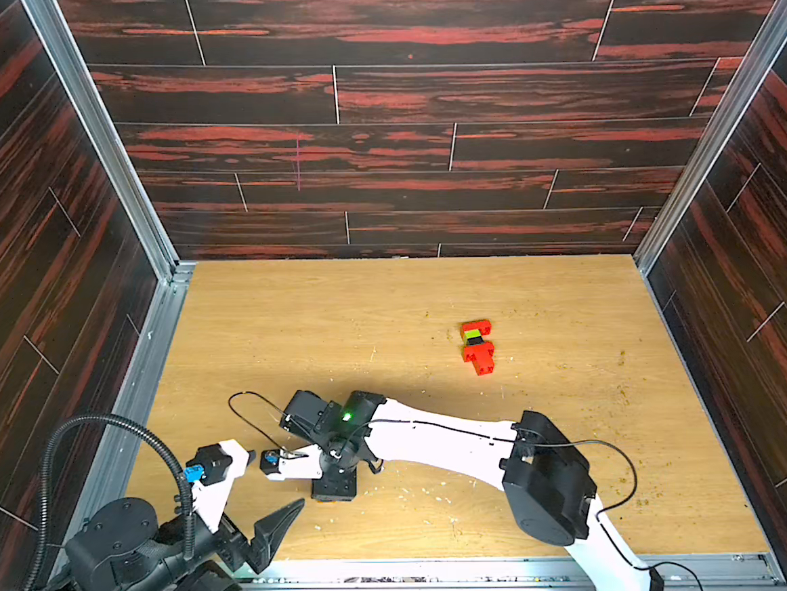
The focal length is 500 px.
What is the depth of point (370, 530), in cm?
83.8
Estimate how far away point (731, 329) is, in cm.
93.9
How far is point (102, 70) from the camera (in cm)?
88.8
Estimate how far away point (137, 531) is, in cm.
44.6
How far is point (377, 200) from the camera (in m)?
1.105
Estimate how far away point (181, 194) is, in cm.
109.3
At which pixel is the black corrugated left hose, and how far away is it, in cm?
(141, 436), 47.7 cm
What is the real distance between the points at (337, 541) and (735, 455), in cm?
76.8
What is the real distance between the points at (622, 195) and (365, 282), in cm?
61.0
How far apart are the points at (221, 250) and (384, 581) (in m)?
0.831
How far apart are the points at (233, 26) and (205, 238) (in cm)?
53.0
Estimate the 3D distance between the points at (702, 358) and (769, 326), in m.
0.202
